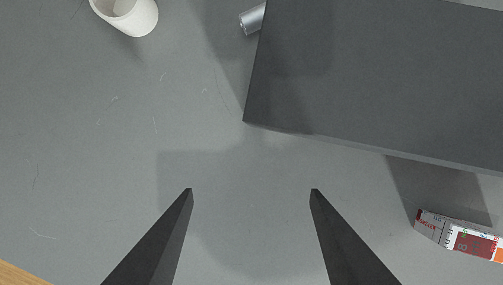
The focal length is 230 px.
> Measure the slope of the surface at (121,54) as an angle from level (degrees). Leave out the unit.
0
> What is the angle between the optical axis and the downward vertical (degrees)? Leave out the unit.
3
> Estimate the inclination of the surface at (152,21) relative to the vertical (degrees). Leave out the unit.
4
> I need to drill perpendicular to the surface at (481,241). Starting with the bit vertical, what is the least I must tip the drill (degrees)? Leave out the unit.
0
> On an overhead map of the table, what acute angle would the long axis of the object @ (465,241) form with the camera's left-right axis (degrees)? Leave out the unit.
15
